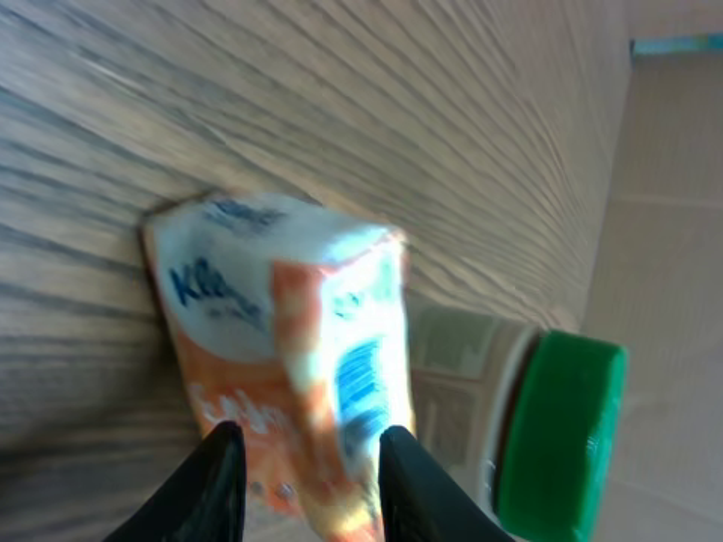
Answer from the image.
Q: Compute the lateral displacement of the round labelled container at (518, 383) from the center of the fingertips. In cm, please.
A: right 5.6
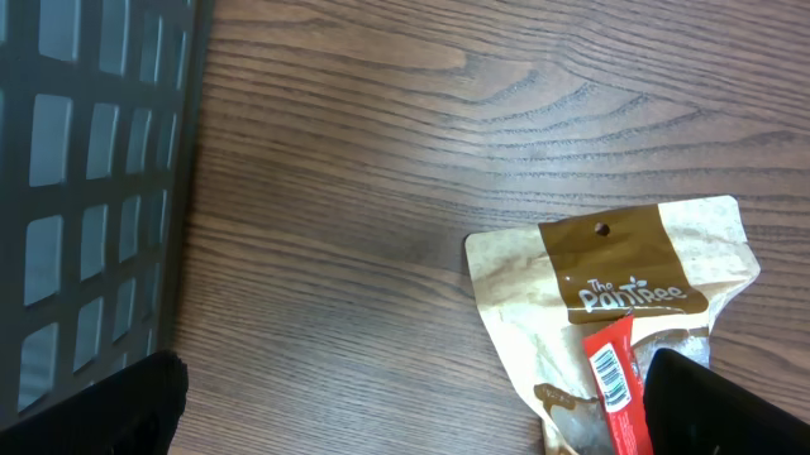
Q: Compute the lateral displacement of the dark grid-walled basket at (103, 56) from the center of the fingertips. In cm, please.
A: left 10.1
